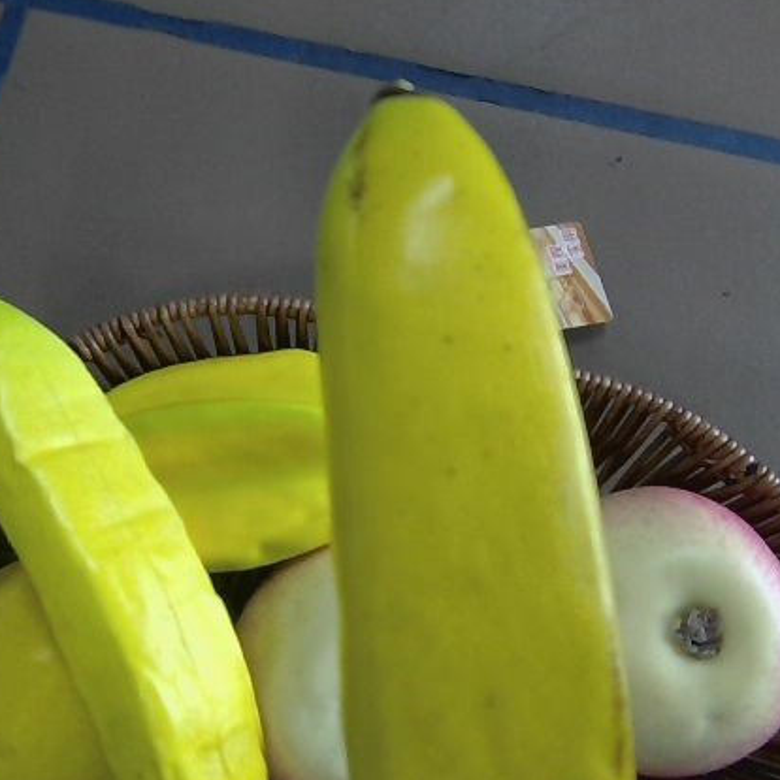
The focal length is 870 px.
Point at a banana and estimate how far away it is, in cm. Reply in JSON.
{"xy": [488, 726], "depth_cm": 9.8}
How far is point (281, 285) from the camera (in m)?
0.33
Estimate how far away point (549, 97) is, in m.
0.34
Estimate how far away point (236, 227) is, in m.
0.33
